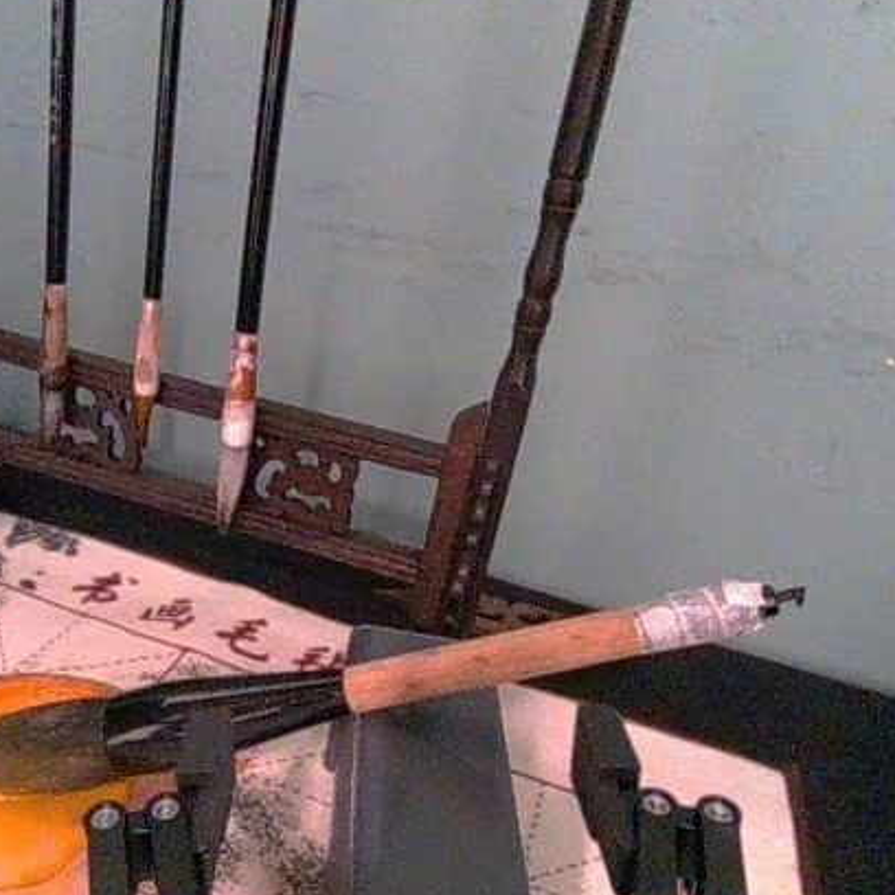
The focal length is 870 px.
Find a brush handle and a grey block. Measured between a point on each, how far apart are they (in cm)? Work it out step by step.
Brush handle: pixel (700, 615), depth ≈ 22.2 cm
Grey block: pixel (426, 839), depth ≈ 21.1 cm
Difference in the image plane ≈ 8.9 cm
Depth difference = 22.2 - 21.1 = 1.1 cm
Straight-line distance = √(difference in the image plane² + depth difference²) = √(8.9² + 1.1²) = 9.0 cm
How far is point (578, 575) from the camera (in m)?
0.454
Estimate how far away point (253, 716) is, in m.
0.262
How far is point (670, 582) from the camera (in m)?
0.439
